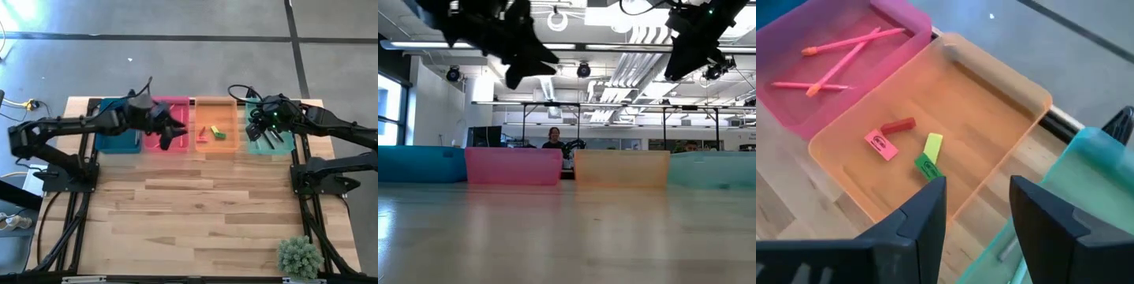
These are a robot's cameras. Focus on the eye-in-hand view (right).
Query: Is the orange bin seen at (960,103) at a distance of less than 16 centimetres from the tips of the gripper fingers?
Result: no
